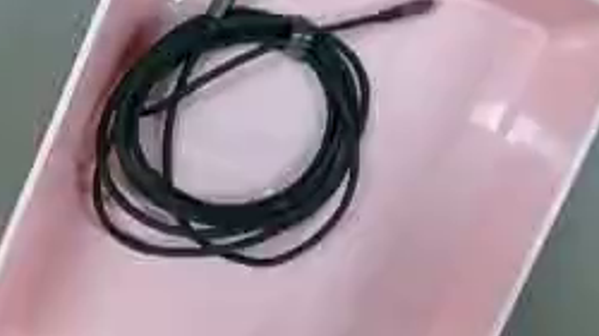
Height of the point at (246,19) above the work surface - 1.9 cm
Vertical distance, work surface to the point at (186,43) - 2.4 cm
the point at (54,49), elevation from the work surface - 0.0 cm
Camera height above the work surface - 54.0 cm
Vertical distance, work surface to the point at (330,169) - 1.8 cm
